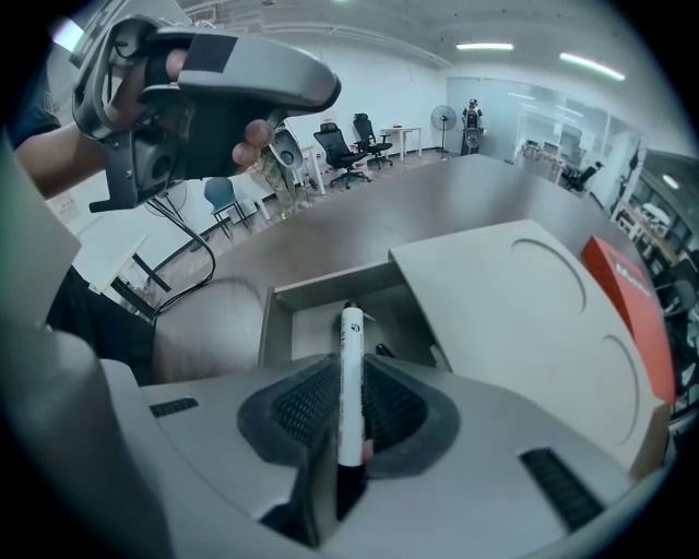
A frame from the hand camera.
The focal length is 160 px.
Which one is more in the foreground, point x=377, y=298 or point x=339, y=260?
Point x=377, y=298.
Tell me how far into the scene point x=345, y=162 sits, measured from the camera.
201.0 cm.
delta depth point x=358, y=218 vs point x=482, y=345?
18.2 cm.
From this vantage point, how far off is point x=346, y=230?
22.9 cm.
How far is point x=434, y=193 from me, looking through this camera?
28.4 cm.
